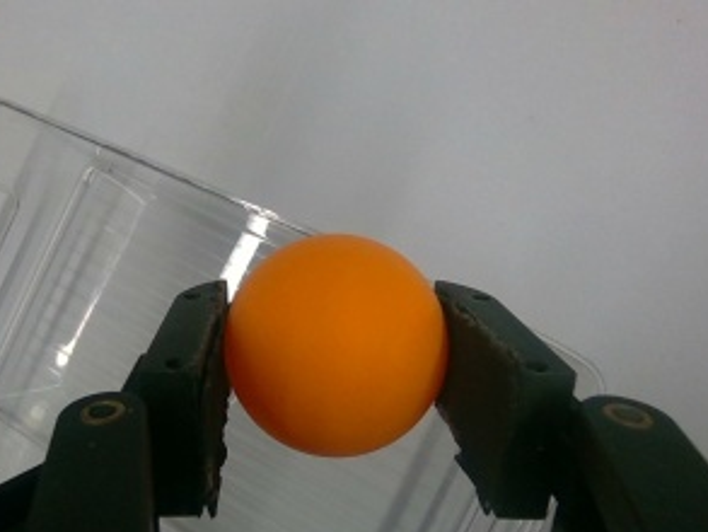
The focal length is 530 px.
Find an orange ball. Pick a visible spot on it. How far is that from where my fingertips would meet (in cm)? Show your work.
Where the fingertips would meet: at (329, 325), depth ≈ 11.4 cm
Orange ball: at (337, 339), depth ≈ 7.4 cm
Ahead = object depth - fingertip depth = 7.4 - 11.4 = -4.0 cm
Right of the fingertips ≈ -0.2 cm
Down from the fingertips ≈ -0.1 cm
Distance = √(ahead² + right² + down²) = √((-4.0)² + (-0.2)² + (-0.1)²) = 4.0 cm
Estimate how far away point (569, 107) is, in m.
0.240
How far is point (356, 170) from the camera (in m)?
0.262
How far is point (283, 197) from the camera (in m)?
0.269
